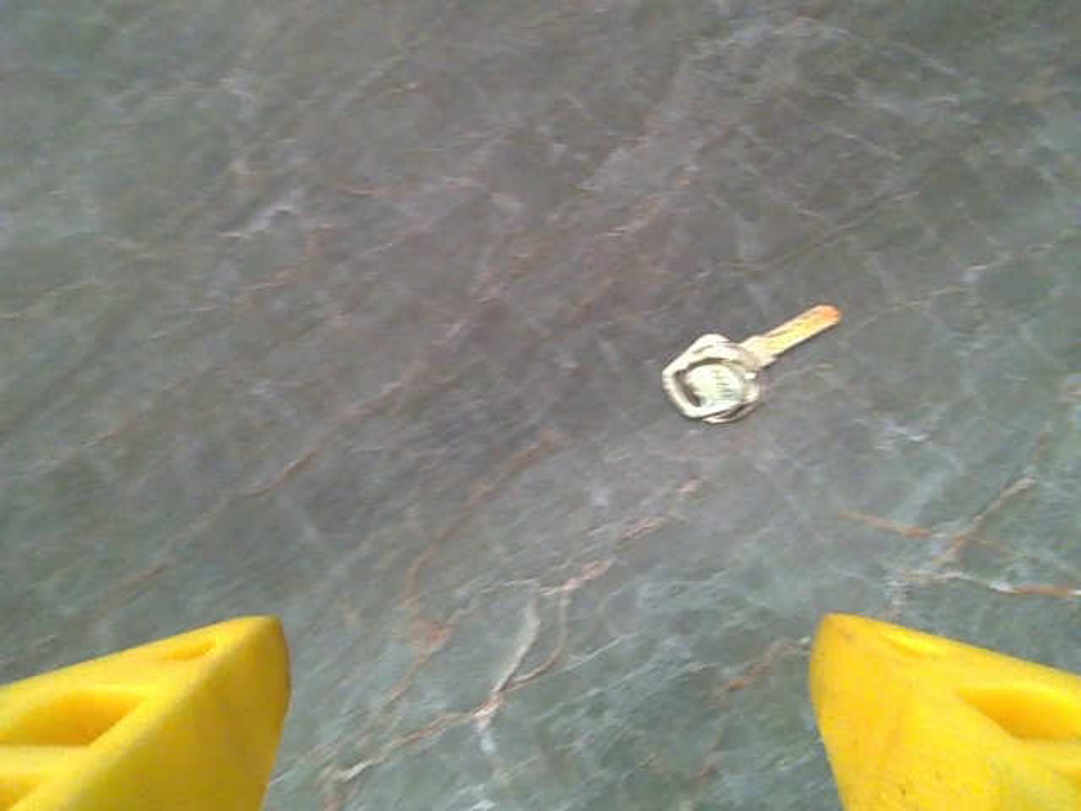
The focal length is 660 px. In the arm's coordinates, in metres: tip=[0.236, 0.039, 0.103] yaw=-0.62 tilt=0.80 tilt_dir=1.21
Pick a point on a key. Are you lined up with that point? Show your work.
Key: pixel (735, 369)
Spot straight below the gripper: (634, 631)
Gap right in the image ≈ 0.032 m
Gap up in the image ≈ 0.072 m
Image right, in the arm's axes = (cos(yaw), sin(yaw)) = (cos(-0.62), sin(-0.62)) = (0.814, -0.581)
Image up, in the arm's axes = (-sin(yaw), cos(yaw)) = (0.581, 0.814)
Move = gap right × image right + gap up × image up = 0.032 × (0.814, -0.581) + 0.072 × (0.581, 0.814) = (0.068, 0.040) m
New position = tip + move = (0.236, 0.039) + (0.068, 0.040) = (0.304, 0.079) m
Distance to move = √(0.068² + 0.040²) = 0.079 m
Lined up (within 0.02 m)? 0.079 ≥ 0.02, so no
